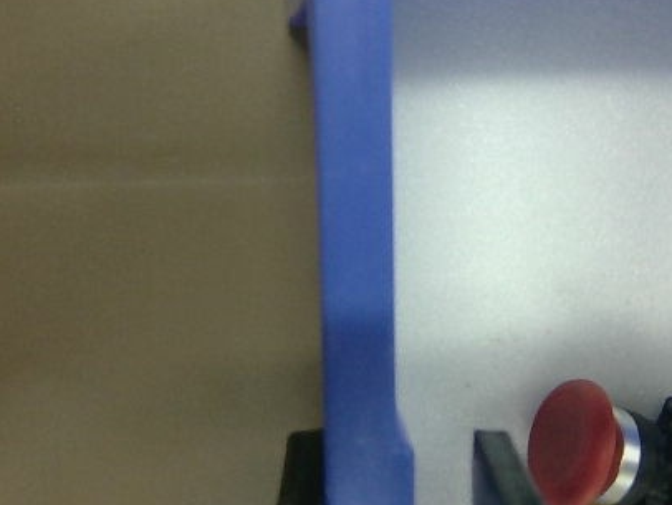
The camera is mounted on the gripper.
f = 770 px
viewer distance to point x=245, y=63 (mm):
239
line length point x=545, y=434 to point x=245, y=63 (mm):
149
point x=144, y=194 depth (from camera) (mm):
247
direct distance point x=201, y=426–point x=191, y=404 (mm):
9
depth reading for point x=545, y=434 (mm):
241
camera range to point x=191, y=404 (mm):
266
